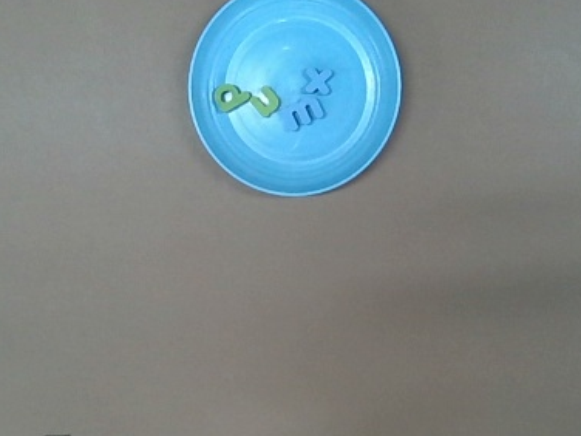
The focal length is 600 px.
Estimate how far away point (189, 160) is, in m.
0.60
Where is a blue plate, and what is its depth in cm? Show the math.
Position in the image: (294, 68)
Edge pixels: (189, 87), (400, 87)
Span in pixels = 400 − 189 = 211 px
Actual span ≈ 19.9 cm
Depth = focal length × actual span ÷ span in pixels = 600 × 19.9 ÷ 211 = 56.6 cm
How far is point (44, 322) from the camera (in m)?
0.64
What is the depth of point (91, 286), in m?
0.63
